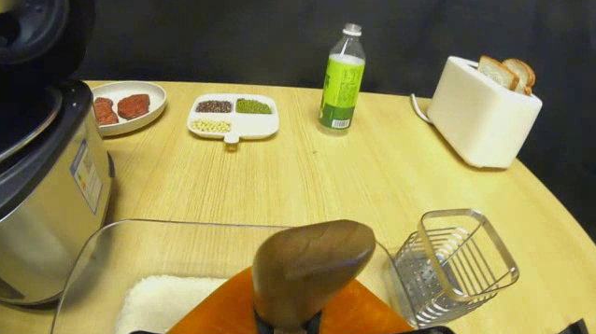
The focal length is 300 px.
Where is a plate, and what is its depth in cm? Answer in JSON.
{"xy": [154, 109], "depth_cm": 49.5}
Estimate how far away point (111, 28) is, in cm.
60.2
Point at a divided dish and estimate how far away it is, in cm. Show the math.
Position in the image: (232, 118)
Edges: (187, 118), (278, 118)
Size in pixels = 278 − 187 = 91 px
Real size ≈ 16.2 cm
Distance from the camera = focal length × real size / size in pixels = 300 × 16.2 / 91 = 53.4 cm
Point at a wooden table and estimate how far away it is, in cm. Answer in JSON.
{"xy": [339, 181], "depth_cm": 39.2}
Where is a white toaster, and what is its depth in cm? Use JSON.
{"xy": [484, 111], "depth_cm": 39.9}
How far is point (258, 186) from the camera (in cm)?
37.3
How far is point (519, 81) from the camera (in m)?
0.390
